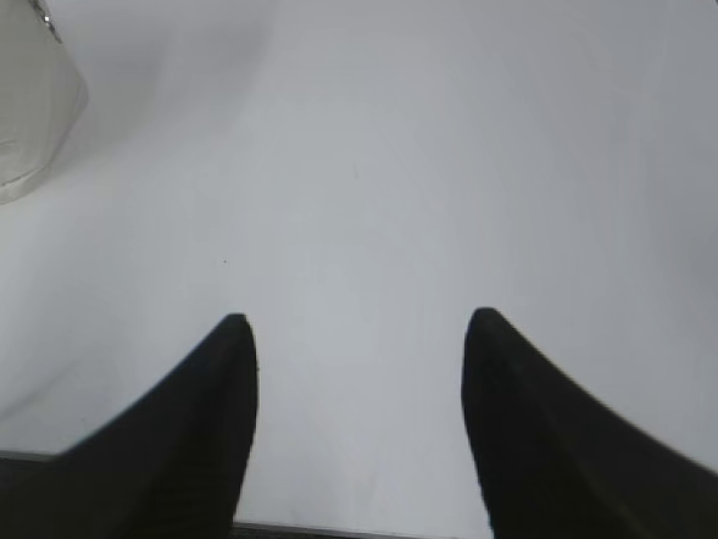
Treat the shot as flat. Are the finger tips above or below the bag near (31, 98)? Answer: below
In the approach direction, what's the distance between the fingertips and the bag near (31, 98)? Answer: approx. 28.6 centimetres
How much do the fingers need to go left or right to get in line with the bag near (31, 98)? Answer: left: 20.3 centimetres
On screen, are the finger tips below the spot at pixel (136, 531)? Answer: no
